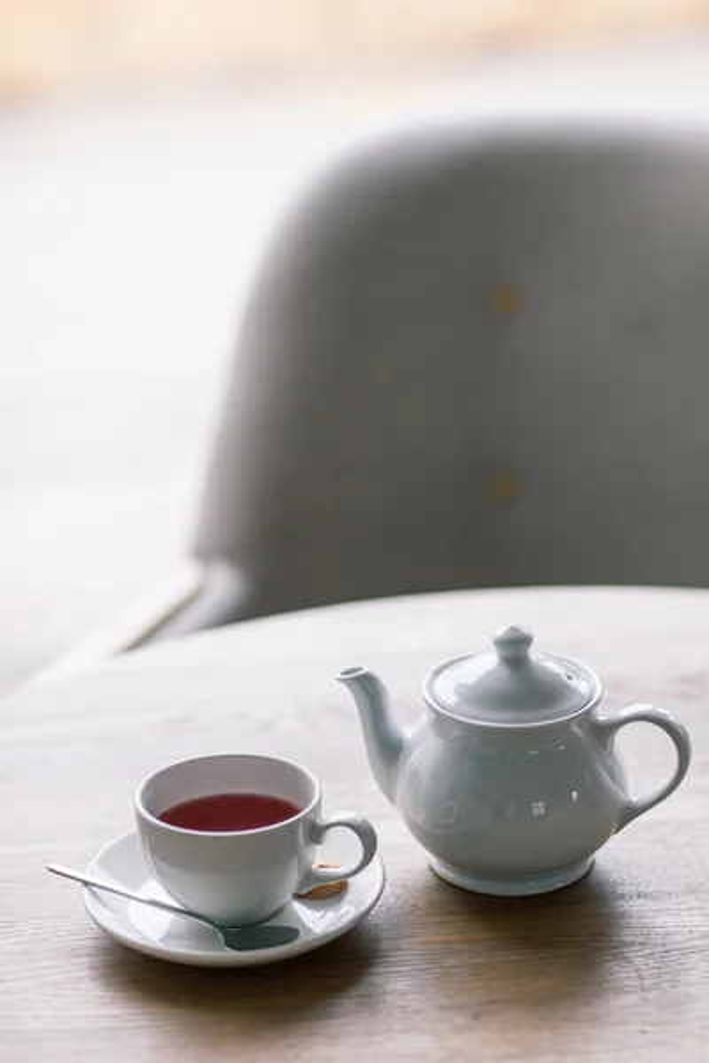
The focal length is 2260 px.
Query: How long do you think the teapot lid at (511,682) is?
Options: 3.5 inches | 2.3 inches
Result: 3.5 inches
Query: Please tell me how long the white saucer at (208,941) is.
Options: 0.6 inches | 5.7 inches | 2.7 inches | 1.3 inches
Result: 5.7 inches
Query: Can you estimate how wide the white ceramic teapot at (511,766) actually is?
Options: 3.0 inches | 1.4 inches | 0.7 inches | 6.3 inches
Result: 6.3 inches
